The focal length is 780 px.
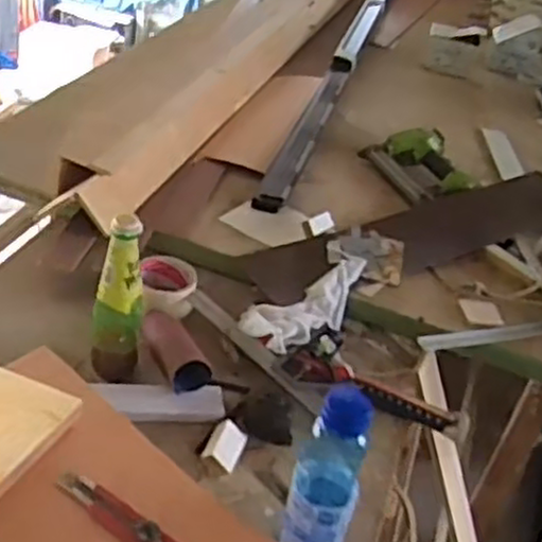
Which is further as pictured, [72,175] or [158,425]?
[72,175]

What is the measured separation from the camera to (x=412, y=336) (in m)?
1.092

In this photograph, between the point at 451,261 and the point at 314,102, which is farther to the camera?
the point at 314,102

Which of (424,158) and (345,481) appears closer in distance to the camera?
(345,481)

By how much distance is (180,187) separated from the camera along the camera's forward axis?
4.118 ft

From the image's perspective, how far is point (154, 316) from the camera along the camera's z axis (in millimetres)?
1003

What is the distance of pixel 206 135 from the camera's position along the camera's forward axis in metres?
1.408

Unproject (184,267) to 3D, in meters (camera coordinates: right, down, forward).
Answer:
(-0.122, -0.005, 1.089)

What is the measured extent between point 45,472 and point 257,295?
422 millimetres

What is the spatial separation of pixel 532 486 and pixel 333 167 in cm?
87.7

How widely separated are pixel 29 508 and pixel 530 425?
3.309 feet

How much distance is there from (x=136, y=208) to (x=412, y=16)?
5.277 ft

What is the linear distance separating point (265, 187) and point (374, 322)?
1.043 ft

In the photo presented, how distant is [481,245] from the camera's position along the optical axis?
49.24 inches

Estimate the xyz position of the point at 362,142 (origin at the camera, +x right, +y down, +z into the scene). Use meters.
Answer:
(0.172, -0.244, 1.492)

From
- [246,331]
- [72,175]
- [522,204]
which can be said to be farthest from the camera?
[522,204]

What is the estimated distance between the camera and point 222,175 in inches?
51.18

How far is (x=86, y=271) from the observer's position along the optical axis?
105.7cm

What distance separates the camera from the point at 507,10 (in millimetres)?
2438

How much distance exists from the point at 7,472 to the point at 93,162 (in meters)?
0.568

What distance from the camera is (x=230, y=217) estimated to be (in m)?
1.234

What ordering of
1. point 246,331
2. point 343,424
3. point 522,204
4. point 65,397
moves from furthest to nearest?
point 522,204 > point 246,331 > point 65,397 > point 343,424

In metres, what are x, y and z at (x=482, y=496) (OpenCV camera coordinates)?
(0.422, 0.453, 1.626)
